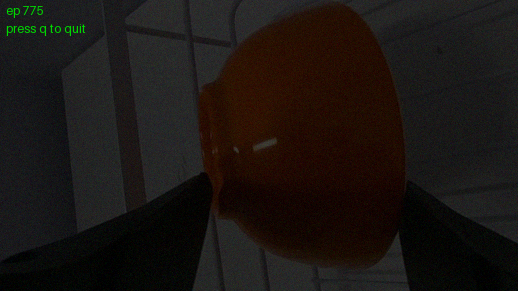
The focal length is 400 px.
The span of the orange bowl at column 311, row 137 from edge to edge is 69 millimeters.
